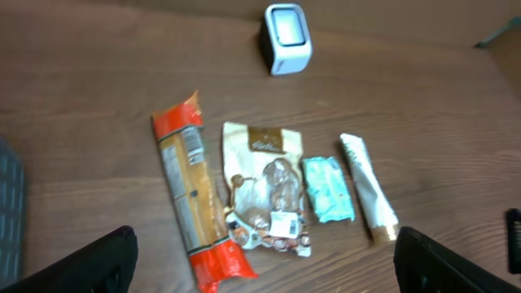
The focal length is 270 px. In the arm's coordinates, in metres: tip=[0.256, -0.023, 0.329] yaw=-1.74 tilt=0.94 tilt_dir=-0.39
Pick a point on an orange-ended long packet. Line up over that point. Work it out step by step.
Orange-ended long packet: at (216, 256)
Spot straight below the gripper: (194, 264)
Error right in the picture ~ 0.026 m
Error up in the picture ~ 0.009 m
Picture right, in the arm's axes = (cos(yaw), sin(yaw)) = (cos(-1.74), sin(-1.74)) = (-0.168, -0.986)
Picture up, in the arm's axes = (-sin(yaw), cos(yaw)) = (0.986, -0.168)
Move = error right * picture right + error up * picture up = 0.026 * (-0.168, -0.986) + 0.009 * (0.986, -0.168) = (0.005, -0.027) m
New position = tip + move = (0.256, -0.023) + (0.005, -0.027) = (0.261, -0.050) m
Length of the move = sqrt(0.005**2 + (-0.027)**2) = 0.027 m
Lined up to begin with (within 0.02 m)? 0.027 >= 0.02, so no
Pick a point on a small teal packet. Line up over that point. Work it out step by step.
Small teal packet: at (328, 191)
Spot straight below the gripper: (194, 264)
Error right in the picture ~ 0.219 m
Error up in the picture ~ 0.124 m
Picture right, in the arm's axes = (cos(yaw), sin(yaw)) = (cos(-1.74), sin(-1.74)) = (-0.168, -0.986)
Picture up, in the arm's axes = (-sin(yaw), cos(yaw)) = (0.986, -0.168)
Move = error right * picture right + error up * picture up = 0.219 * (-0.168, -0.986) + 0.124 * (0.986, -0.168) = (0.085, -0.237) m
New position = tip + move = (0.256, -0.023) + (0.085, -0.237) = (0.341, -0.260) m
Length of the move = sqrt(0.085**2 + (-0.237)**2) = 0.252 m
Lined up to begin with (within 0.02 m)? 0.252 >= 0.02, so no
